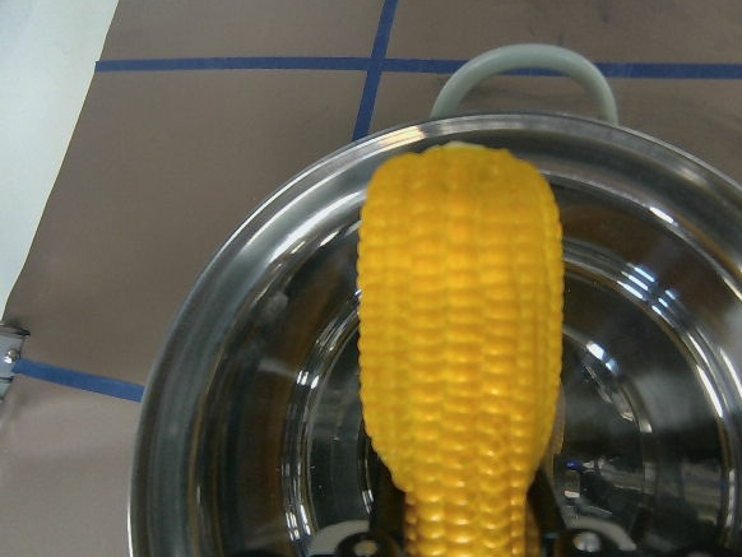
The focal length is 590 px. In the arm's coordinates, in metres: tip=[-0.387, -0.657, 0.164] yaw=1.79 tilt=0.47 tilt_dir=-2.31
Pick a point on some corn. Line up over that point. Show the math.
Corn: pixel (460, 265)
Spot straight below the gripper: (457, 495)
Offset right in the picture ≈ 0.011 m
Offset up in the picture ≈ 0.053 m
Picture right, in the arm's axes = (cos(yaw), sin(yaw)) = (cos(1.79), sin(1.79)) = (-0.217, 0.976)
Picture up, in the arm's axes = (-sin(yaw), cos(yaw)) = (-0.976, -0.217)
Move = offset right × picture right + offset up × picture up = 0.011 × (-0.217, 0.976) + 0.053 × (-0.976, -0.217) = (-0.054, -0.001) m
New position = tip + move = (-0.387, -0.657) + (-0.054, -0.001) = (-0.441, -0.658) m
Length of the move = √((-0.054)² + (-0.001)²) = 0.054 m
Already lined up (within 0.02 m)? 0.054 ≥ 0.02, so no
